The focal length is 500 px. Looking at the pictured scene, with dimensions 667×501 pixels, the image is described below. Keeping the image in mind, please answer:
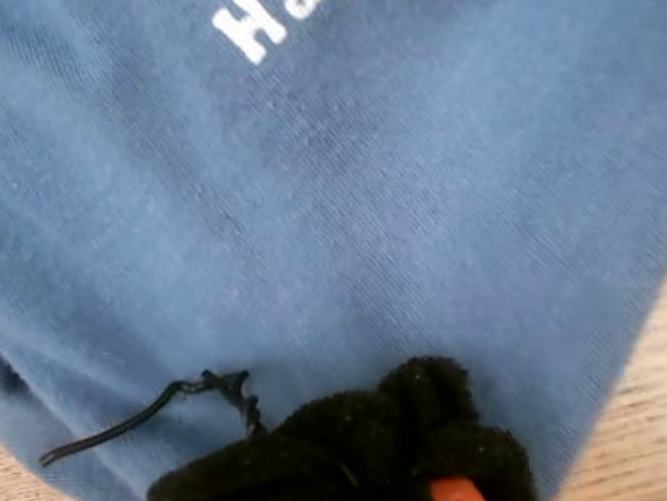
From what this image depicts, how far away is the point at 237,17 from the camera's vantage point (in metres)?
0.104

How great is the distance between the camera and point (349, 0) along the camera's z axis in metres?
0.101

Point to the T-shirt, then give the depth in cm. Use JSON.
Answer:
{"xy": [359, 151], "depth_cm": 10.3}

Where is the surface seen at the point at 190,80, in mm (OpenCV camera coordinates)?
(-31, -37, 107)

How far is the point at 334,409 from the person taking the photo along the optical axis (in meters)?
0.089

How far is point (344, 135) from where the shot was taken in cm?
10.3

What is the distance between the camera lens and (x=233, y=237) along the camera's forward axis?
0.354 feet

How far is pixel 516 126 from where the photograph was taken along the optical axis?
9.7 cm

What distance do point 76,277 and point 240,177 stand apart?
4.5cm

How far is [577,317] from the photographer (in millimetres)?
99

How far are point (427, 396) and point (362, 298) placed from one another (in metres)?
0.023

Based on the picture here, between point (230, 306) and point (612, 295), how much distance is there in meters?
0.077

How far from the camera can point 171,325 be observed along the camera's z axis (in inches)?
4.44

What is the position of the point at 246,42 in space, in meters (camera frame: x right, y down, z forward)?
(-0.019, -0.044, 0.104)

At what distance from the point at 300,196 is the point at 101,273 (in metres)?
0.049
